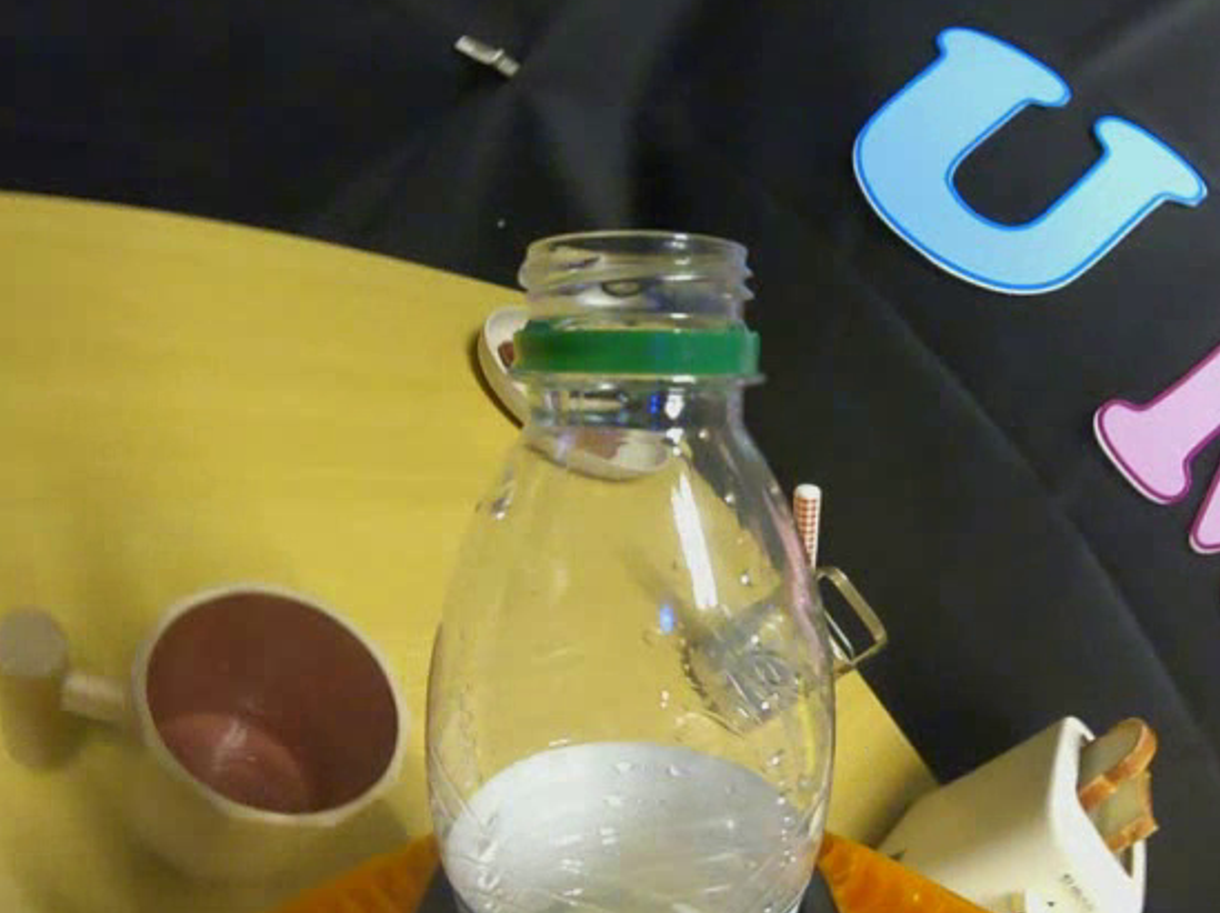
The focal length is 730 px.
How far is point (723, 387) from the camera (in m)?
0.09
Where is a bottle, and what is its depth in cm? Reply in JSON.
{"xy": [634, 678], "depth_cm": 9.0}
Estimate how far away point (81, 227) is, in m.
0.46
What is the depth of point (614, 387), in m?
0.09
